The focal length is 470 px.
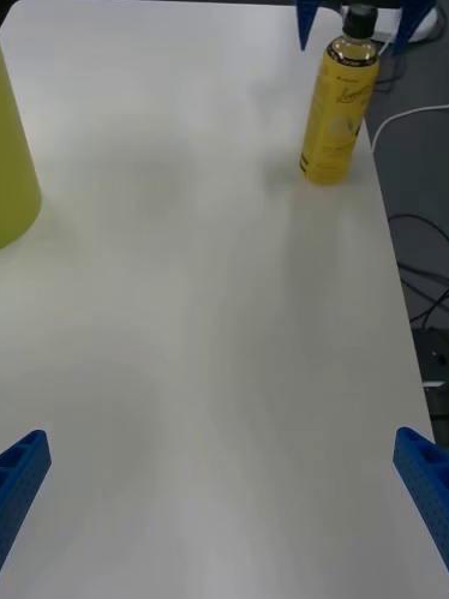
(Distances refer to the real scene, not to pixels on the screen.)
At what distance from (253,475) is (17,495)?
0.302 meters

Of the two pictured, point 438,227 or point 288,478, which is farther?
point 438,227

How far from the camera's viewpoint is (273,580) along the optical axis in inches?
14.44

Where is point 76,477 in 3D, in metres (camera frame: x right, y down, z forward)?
(-0.130, 0.156, 0.410)

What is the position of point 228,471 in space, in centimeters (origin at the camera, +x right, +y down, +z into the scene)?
(0.4, 15.1, 41.2)

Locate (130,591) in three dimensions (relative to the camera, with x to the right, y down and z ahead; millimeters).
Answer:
(-74, 229, 364)

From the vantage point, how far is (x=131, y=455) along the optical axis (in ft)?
1.376

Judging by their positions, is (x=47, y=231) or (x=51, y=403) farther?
(x=47, y=231)

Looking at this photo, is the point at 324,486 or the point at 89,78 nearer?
the point at 324,486

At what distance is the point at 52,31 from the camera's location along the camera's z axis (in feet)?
2.594

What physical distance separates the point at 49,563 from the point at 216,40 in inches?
29.95

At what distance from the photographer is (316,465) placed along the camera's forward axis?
414mm

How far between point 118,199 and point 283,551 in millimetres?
430

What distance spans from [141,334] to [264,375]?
133 mm

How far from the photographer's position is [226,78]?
2.351 feet

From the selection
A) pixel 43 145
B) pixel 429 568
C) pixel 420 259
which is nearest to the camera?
pixel 429 568

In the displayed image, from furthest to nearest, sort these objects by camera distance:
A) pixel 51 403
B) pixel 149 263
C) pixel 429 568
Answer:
pixel 149 263 → pixel 51 403 → pixel 429 568

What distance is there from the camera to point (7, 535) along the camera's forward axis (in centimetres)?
13.0

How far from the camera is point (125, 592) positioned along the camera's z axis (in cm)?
36.3

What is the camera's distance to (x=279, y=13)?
80.2 cm

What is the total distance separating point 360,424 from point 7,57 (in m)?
0.757

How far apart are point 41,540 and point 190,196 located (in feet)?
1.320

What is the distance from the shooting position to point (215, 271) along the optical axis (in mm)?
527
